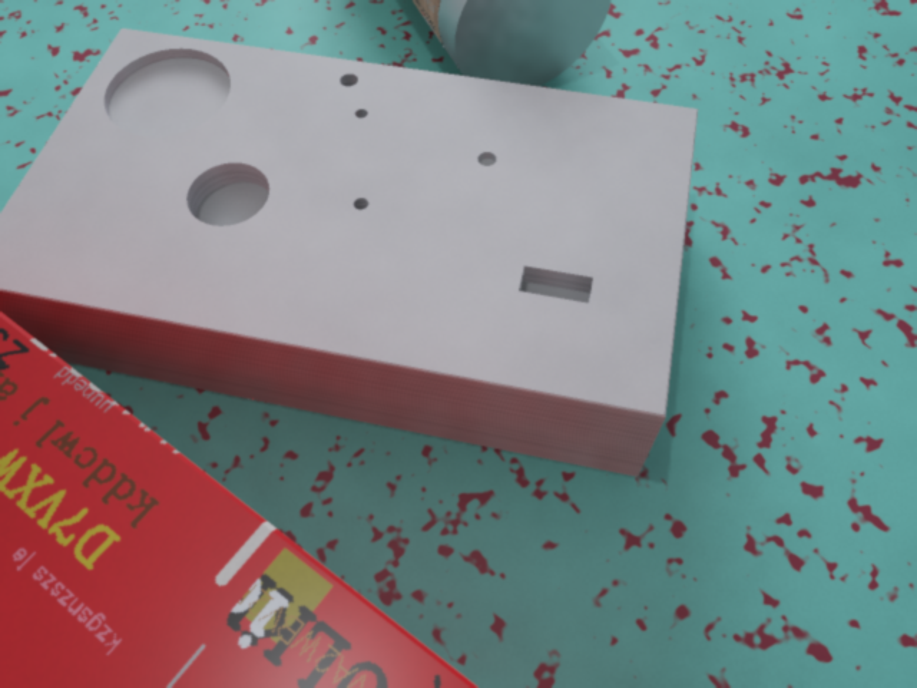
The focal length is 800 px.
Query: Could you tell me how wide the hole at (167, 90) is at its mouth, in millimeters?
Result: About 44 millimetres
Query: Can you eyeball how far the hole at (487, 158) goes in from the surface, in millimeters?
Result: About 3 millimetres
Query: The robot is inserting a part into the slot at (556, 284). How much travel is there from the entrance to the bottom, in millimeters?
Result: About 8 millimetres
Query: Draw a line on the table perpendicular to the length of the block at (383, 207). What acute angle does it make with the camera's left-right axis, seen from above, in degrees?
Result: About 75°
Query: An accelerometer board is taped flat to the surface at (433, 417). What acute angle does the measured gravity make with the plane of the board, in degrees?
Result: About 0°
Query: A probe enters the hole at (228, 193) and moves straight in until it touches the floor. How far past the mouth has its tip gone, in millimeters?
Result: About 9 millimetres
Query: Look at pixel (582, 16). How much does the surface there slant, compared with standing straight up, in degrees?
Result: About 0°
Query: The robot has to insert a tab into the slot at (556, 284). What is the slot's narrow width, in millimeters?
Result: About 9 millimetres
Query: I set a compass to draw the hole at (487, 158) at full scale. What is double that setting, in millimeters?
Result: About 6 millimetres
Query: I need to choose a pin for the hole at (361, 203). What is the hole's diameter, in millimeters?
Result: About 5 millimetres
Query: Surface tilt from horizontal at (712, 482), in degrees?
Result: About 0°
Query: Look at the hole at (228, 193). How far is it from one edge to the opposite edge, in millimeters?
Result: About 26 millimetres
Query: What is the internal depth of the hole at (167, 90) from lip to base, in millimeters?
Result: About 4 millimetres
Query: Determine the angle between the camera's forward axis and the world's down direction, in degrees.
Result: About 30°
